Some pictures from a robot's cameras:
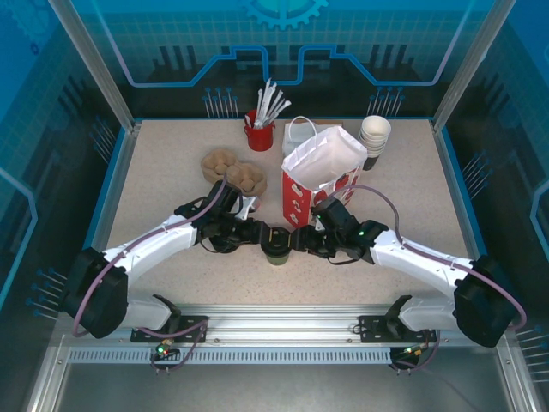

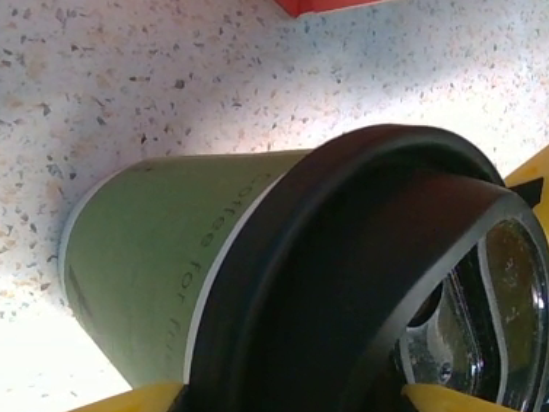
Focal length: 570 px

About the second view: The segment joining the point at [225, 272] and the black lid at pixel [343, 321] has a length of 0.02 metres.
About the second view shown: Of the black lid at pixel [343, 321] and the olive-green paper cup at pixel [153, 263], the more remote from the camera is the olive-green paper cup.
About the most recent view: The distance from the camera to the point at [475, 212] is 0.09 metres.
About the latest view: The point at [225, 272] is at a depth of 0.09 metres.
